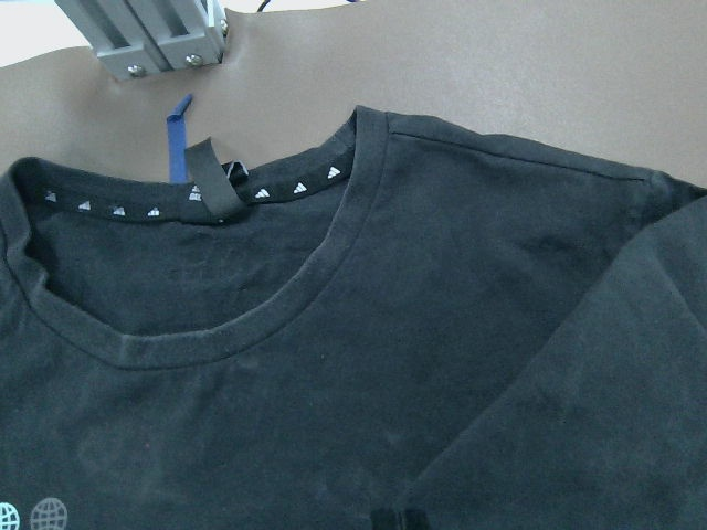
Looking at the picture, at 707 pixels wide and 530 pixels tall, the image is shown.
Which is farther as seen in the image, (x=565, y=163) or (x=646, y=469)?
(x=565, y=163)

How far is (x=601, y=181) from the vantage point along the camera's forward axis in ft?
0.782

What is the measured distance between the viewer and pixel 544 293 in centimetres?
22.8

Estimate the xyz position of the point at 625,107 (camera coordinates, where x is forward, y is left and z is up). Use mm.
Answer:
(256, -136, 78)

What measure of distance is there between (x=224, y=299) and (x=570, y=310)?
15.9cm

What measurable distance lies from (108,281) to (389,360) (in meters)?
0.145

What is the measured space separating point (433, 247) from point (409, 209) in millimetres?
23

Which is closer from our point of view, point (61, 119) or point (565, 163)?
point (565, 163)

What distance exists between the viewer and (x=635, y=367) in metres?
0.206

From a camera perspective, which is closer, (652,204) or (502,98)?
(652,204)

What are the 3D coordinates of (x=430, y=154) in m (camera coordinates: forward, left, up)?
(0.252, -0.037, 0.054)

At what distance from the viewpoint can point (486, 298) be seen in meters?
0.231

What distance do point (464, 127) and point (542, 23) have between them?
7.6cm

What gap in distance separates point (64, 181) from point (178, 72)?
0.282ft

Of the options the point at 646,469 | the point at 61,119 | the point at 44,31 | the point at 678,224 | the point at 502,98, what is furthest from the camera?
the point at 44,31

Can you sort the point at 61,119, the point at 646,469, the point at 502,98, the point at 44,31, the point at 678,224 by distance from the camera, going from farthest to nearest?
the point at 44,31 > the point at 61,119 > the point at 502,98 > the point at 678,224 > the point at 646,469

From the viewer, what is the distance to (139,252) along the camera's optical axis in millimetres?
258

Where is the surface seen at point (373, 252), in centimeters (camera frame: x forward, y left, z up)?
(24.3, -0.9, 0.5)

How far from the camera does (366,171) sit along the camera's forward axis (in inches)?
9.89

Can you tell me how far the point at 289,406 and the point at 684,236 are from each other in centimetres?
18.7

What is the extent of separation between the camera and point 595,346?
210 millimetres

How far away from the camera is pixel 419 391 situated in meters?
0.224

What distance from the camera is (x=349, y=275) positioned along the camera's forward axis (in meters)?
0.241
